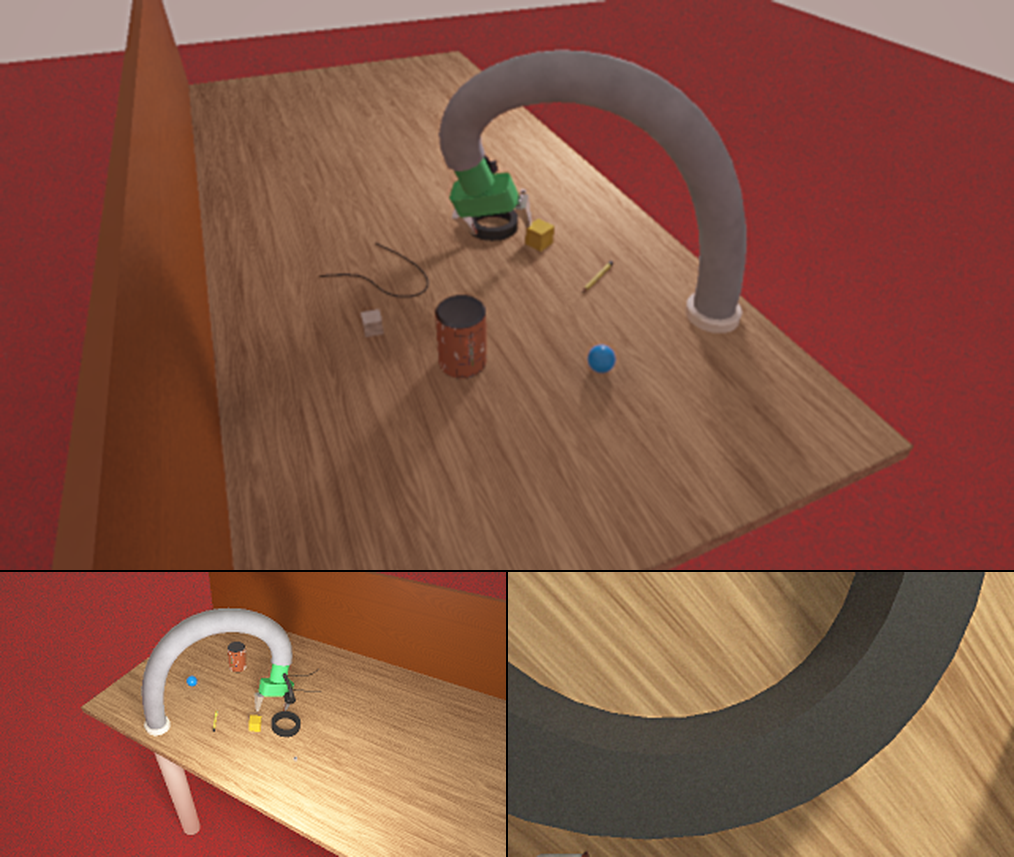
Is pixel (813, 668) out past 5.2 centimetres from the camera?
Yes
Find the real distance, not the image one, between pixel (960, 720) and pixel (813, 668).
4.0 centimetres
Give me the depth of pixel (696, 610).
11.9 centimetres
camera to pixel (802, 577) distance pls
12.1 centimetres
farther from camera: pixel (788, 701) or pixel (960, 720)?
Pixel (960, 720)
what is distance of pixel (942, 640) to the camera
10.4 centimetres
